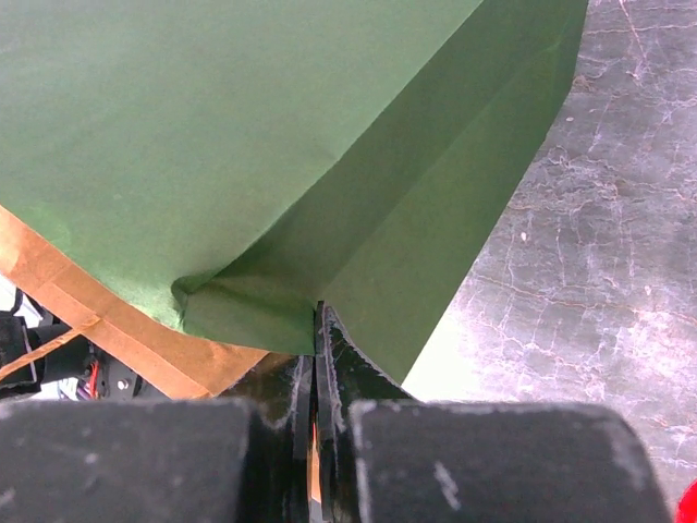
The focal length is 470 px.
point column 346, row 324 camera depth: 5.7 in
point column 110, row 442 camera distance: 1.2 in
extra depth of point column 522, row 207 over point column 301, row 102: 7.3 in
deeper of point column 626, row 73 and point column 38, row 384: point column 38, row 384
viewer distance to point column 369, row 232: 5.5 in
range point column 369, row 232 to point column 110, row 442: 4.4 in
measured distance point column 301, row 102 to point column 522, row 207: 8.7 in
